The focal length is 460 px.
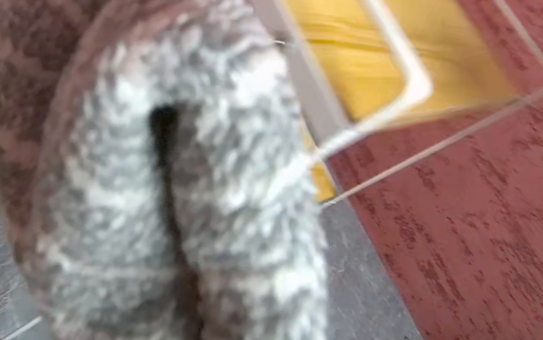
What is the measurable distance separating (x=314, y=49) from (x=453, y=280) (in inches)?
29.55

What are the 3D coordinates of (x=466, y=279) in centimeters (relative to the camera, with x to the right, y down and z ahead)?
(29.2, 15.3, 83.1)

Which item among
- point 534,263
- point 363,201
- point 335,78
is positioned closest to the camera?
point 335,78

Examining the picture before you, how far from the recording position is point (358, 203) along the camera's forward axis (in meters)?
0.903

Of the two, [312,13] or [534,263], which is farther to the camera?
[534,263]

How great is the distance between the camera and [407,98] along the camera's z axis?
14.9 centimetres

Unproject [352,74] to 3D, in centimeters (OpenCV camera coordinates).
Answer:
(2.9, -3.5, 18.0)

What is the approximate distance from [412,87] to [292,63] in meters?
0.039

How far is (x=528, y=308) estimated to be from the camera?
2.601 feet

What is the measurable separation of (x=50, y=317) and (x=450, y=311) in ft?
2.844

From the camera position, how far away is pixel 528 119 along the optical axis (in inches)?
29.25

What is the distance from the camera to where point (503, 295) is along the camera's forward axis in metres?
0.807

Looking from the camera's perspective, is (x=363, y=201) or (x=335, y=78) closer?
(x=335, y=78)

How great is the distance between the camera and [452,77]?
0.927 feet

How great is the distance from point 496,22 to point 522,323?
415mm

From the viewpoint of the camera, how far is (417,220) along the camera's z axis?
85.3 cm

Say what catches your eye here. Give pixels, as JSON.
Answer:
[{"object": "cloth", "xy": [144, 194]}]

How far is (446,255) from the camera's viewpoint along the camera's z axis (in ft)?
2.753
